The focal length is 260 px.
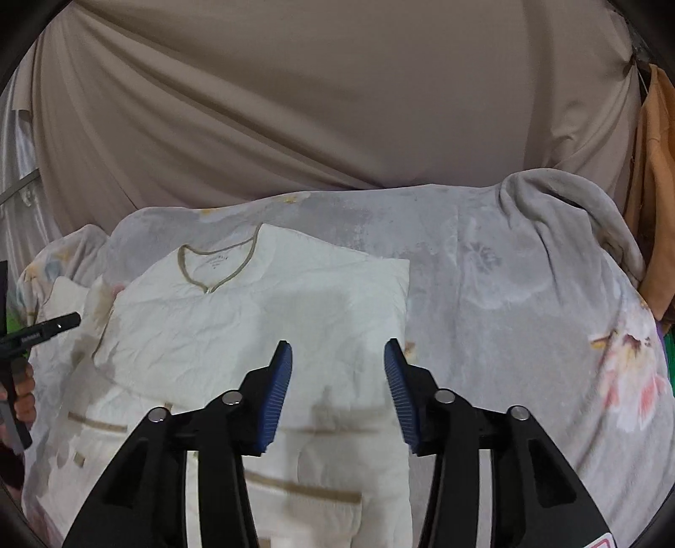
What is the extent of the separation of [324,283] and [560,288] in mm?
334

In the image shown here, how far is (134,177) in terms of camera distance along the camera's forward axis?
1.510 feet

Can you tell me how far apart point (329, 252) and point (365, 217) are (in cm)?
16.2

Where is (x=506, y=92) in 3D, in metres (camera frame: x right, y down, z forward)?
(0.302, -0.340, 0.298)

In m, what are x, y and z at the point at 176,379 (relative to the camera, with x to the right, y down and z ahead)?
(-0.158, 0.095, 0.211)

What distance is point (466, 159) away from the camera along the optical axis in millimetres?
422

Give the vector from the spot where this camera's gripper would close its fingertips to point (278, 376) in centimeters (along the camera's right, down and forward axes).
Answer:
(-2.4, 0.0, -3.4)

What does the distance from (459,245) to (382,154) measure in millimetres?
225

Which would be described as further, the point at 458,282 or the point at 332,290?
the point at 458,282

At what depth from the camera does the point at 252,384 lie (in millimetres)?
88

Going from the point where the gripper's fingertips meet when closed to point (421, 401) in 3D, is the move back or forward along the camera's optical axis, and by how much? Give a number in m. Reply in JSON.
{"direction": "back", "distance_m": 0.050}

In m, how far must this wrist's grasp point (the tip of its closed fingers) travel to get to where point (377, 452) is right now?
0.08

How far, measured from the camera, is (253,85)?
0.33m

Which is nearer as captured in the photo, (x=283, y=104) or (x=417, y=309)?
(x=417, y=309)

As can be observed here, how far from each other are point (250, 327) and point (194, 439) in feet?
0.65

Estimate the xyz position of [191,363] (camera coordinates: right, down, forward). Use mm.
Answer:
(-148, 82, 227)

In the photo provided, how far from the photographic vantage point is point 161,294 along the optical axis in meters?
0.32

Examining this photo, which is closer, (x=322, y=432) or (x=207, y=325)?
(x=322, y=432)

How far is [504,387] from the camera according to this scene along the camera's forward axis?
0.21 metres

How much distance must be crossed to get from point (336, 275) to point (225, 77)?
38.7 centimetres

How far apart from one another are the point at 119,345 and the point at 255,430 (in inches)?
12.30

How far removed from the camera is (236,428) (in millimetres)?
68

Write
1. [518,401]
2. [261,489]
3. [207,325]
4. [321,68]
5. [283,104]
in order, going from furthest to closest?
[283,104]
[321,68]
[207,325]
[518,401]
[261,489]

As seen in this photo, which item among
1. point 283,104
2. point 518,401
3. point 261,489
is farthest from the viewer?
point 283,104

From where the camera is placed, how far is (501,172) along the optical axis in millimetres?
423

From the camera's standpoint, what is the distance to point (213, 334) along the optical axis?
10.07 inches

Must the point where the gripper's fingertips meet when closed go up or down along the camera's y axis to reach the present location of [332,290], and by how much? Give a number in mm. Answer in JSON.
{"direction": "up", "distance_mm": 29}
